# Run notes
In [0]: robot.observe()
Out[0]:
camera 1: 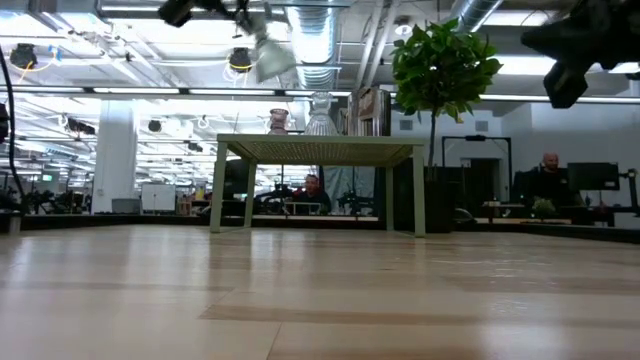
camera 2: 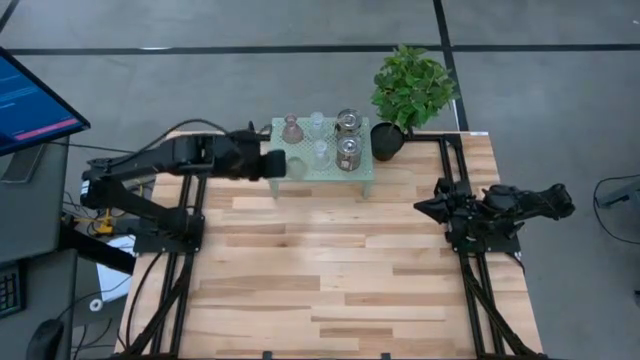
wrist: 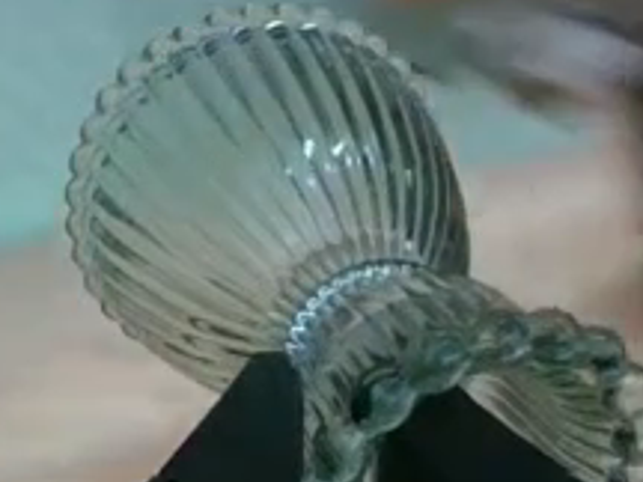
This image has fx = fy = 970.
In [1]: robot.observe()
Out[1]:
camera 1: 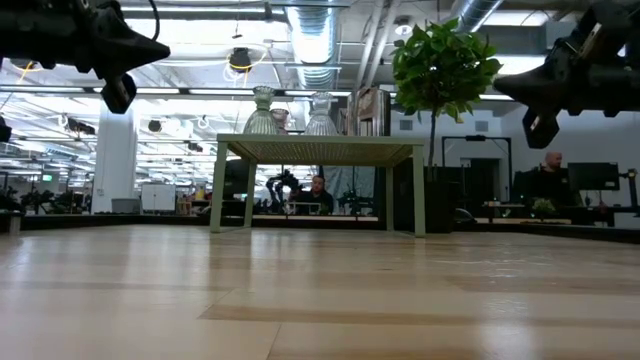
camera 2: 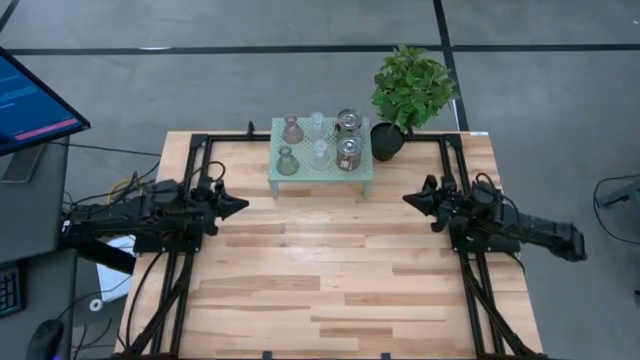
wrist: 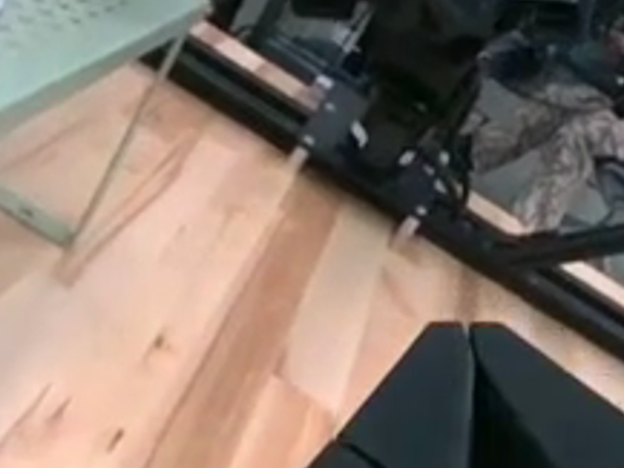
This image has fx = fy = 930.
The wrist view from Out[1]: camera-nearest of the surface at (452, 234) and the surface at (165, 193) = The surface at (165, 193).
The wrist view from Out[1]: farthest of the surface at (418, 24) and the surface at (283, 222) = The surface at (283, 222).
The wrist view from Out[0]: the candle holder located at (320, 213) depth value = 14.3 cm.
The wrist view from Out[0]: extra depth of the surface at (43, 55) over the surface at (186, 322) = 30.4 cm.
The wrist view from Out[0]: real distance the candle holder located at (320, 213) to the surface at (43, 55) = 34.2 cm.
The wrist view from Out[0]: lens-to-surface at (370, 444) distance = 9.4 cm.
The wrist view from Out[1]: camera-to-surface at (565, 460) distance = 7.0 cm.
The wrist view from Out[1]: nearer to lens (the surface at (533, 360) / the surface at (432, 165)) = The surface at (533, 360).
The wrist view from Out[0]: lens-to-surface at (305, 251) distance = 14.1 cm.
